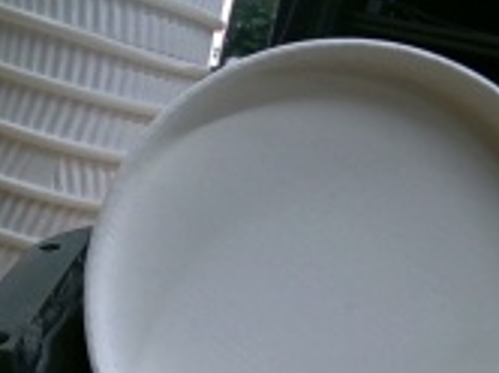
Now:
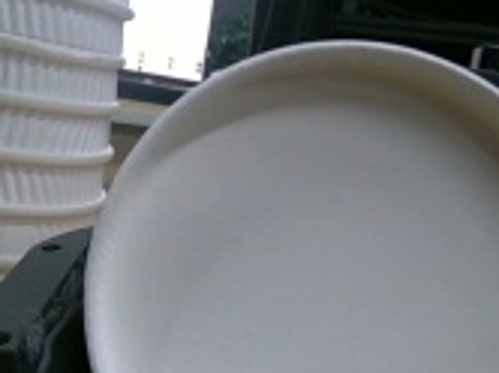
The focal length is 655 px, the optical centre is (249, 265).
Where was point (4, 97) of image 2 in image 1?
[105, 100]
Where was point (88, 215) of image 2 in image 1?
hidden
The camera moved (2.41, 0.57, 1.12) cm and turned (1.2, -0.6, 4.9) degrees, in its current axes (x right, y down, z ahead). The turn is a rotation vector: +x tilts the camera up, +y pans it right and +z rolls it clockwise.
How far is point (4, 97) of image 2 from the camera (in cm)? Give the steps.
Match in image 1: (105, 100)
Lens distortion: small
Without the rotation = (105, 100) rotated by (-1.2, 0.6, -4.9) degrees = (100, 127)
Parallax in x = 100 - 4 = 96 px
Pixels from centre = 100 - 249 = -149 px
Depth = (focal length * move right - pixels from centre * move ahead) / parallax = (655 * 2.41 - (-149) * 1.12) / 96 = (1578.55 - (-166.88)) / 96 = 1745.43 / 96 = 18.2 cm
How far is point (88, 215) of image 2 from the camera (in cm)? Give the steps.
Match in image 1: hidden, so can't triangulate
Depth ~ 21.0 cm
